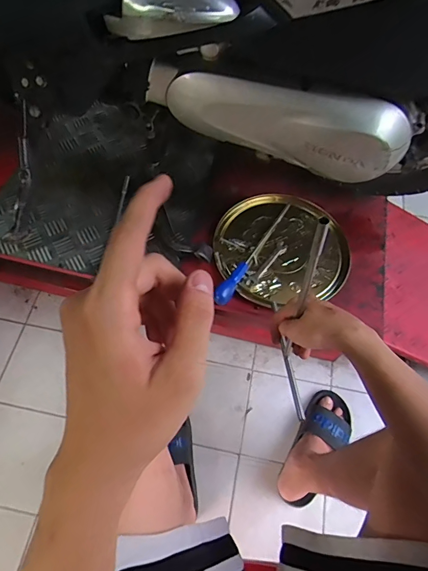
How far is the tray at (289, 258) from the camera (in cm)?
78.1
